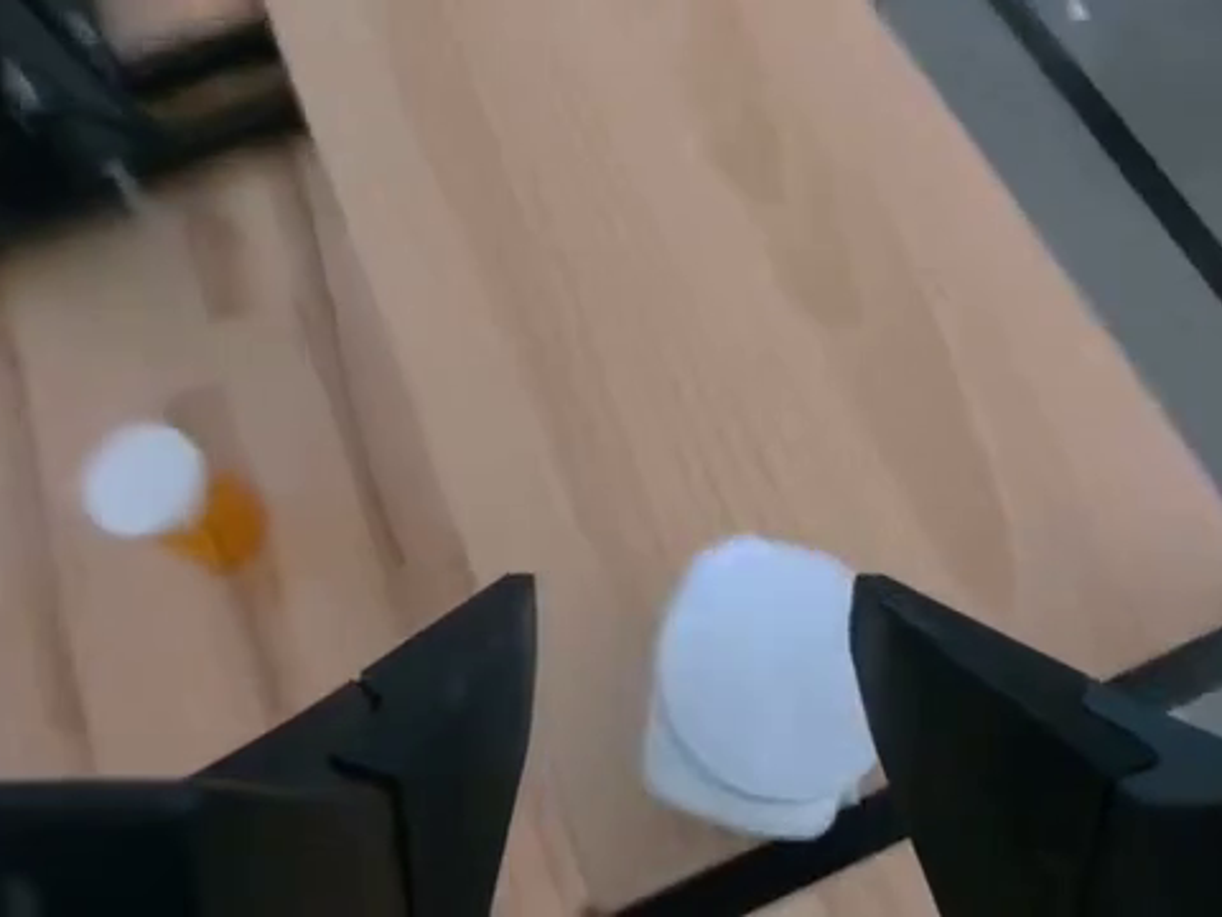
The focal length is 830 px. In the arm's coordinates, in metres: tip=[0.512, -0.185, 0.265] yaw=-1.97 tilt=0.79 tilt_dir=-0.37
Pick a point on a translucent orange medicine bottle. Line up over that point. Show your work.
Translucent orange medicine bottle: pixel (159, 497)
Spot straight below the gripper: (695, 648)
Offset right in the picture ≈ -0.194 m
Offset up in the picture ≈ 0.090 m
Picture right, in the arm's axes = (cos(yaw), sin(yaw)) = (cos(-1.97), sin(-1.97)) = (-0.389, -0.921)
Picture up, in the arm's axes = (-sin(yaw), cos(yaw)) = (0.921, -0.389)
Move = offset right × picture right + offset up × picture up = -0.194 × (-0.389, -0.921) + 0.090 × (0.921, -0.389) = (0.158, 0.144) m
Target = tip + move = (0.512, -0.185) + (0.158, 0.144) = (0.670, -0.041) m
Distance to move = √(0.158² + 0.144²) = 0.214 m
Lined up already (within 0.02 m)? 0.214 ≥ 0.02, so no
